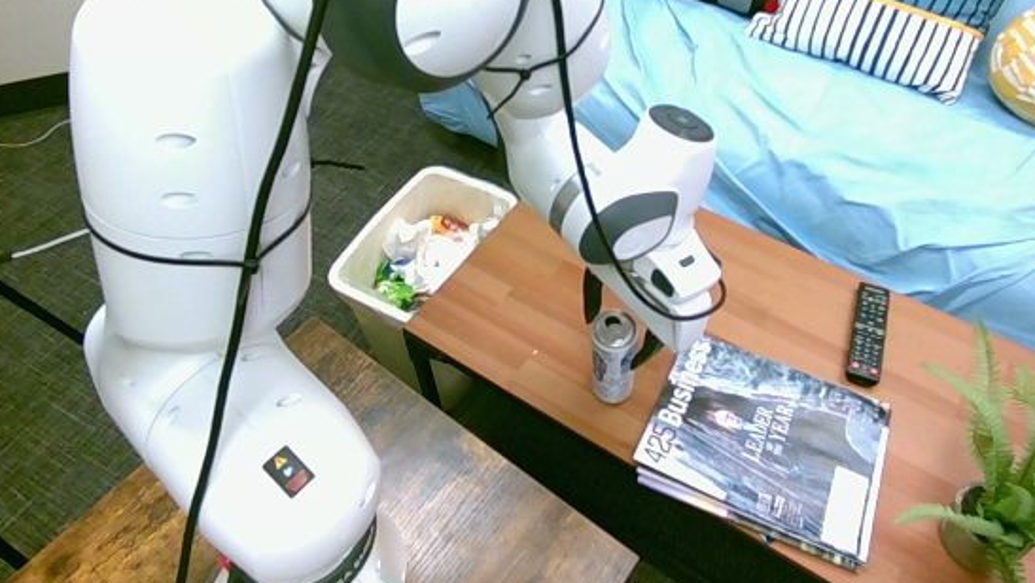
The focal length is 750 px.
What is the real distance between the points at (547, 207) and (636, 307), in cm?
20.9
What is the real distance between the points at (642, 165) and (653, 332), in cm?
24.8
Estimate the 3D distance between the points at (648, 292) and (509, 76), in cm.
41.0
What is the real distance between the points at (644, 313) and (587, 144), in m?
0.231
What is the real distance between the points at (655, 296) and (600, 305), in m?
0.139
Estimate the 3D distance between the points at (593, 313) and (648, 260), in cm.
19.4
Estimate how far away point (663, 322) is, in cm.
82.0
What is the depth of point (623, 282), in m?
0.856
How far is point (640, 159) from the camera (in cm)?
68.9
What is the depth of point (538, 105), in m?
0.512
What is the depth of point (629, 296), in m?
0.855
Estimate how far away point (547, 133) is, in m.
0.724
